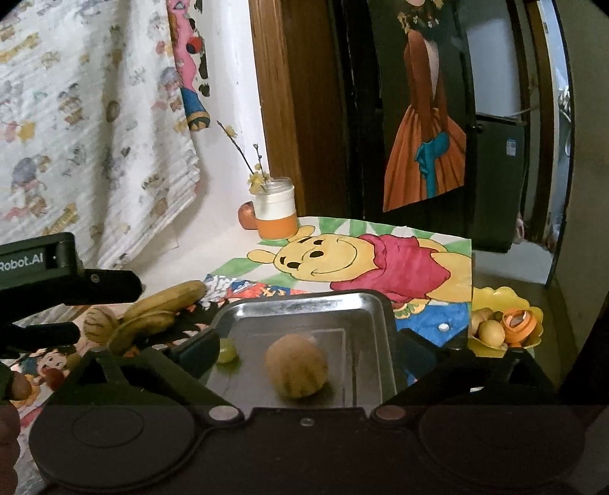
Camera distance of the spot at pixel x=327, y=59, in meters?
0.578 m

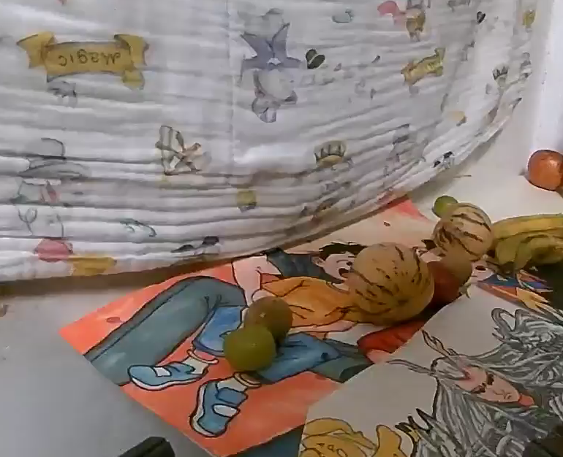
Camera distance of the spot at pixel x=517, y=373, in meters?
0.292 m

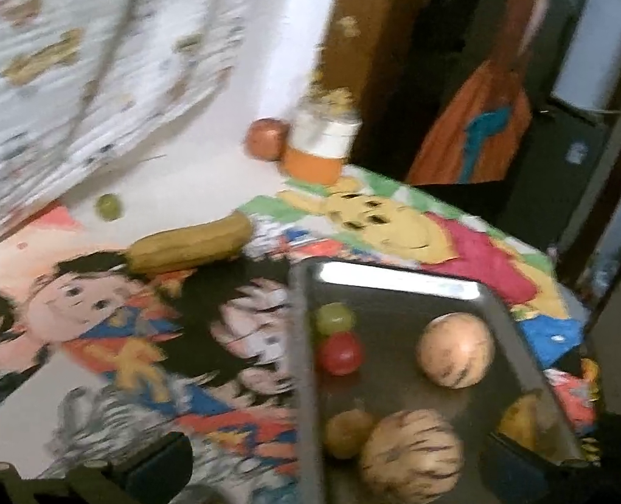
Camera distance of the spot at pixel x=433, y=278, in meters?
0.417 m

